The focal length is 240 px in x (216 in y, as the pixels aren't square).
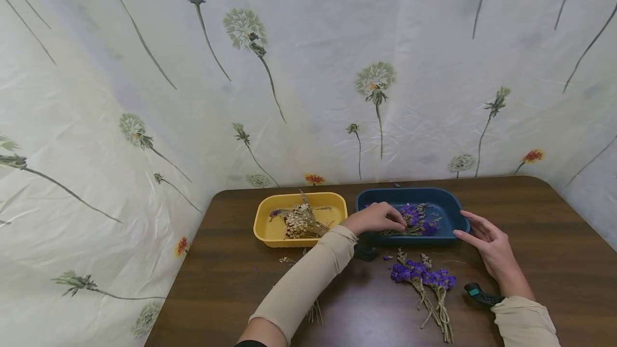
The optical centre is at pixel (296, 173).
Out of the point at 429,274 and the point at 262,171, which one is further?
the point at 262,171

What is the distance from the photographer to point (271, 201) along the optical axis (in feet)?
2.31

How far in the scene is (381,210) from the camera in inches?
19.94

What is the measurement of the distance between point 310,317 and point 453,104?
0.60 meters

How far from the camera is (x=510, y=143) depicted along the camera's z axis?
0.62 m

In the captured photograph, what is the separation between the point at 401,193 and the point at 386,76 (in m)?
0.35

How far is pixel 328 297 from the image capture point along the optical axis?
1.692ft

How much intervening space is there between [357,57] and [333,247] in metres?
0.42

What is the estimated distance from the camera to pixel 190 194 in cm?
72.9

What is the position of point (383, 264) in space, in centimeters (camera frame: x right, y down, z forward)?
(20.2, 23.4, 55.4)

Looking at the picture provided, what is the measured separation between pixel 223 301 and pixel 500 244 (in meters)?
0.61

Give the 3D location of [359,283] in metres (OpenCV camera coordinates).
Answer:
(0.142, 0.271, 0.533)

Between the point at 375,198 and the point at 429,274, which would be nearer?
the point at 429,274

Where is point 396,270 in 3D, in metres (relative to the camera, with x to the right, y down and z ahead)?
(0.221, 0.236, 0.527)

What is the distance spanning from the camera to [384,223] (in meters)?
0.50

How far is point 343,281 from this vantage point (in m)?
0.54

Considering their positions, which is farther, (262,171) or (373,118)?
(262,171)

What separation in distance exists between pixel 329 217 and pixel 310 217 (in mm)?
77

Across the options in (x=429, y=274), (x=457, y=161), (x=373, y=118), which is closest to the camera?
(x=429, y=274)

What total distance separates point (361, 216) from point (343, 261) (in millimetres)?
103

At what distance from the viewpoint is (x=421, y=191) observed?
0.65m

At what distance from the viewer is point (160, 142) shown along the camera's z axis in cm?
62.6

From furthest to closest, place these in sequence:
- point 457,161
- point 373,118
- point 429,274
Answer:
1. point 457,161
2. point 373,118
3. point 429,274
